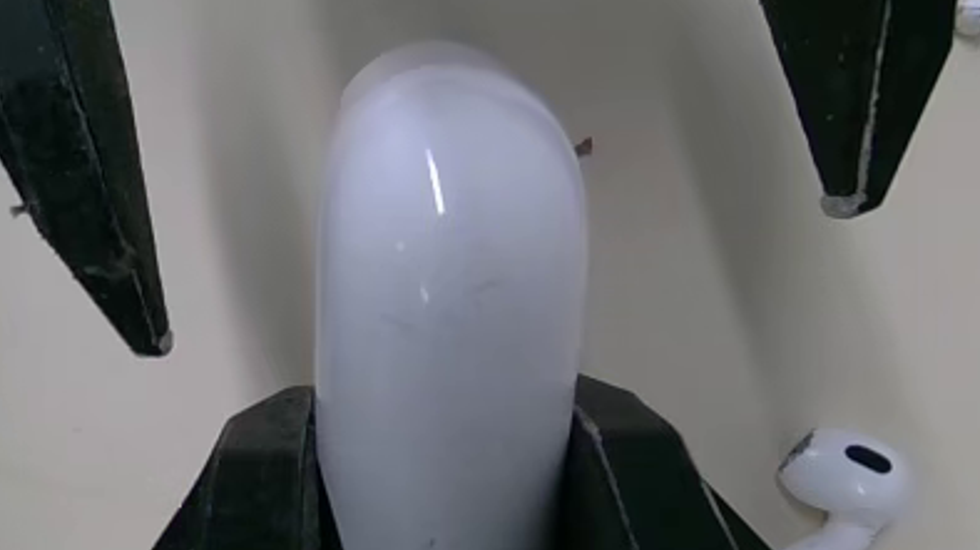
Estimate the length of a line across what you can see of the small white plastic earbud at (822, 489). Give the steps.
Real size ≈ 1.9 cm
Opposite edges: (789, 453), (872, 542)
Size in the image = sqrt((872 - 789)^2 + (542 - 453)^2) = 122 px
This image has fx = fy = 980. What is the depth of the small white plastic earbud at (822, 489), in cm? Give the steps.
Distance = focal length * real size / size in the image = 980 * 1.9 / 122 = 15.3 cm
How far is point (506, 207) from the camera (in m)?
0.071
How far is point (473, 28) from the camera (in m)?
0.191
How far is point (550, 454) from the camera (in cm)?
7.6
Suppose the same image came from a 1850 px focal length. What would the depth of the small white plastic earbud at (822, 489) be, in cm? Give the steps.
Distance = focal length * real size / size in the image = 1850 * 1.9 / 122 = 28.8 cm
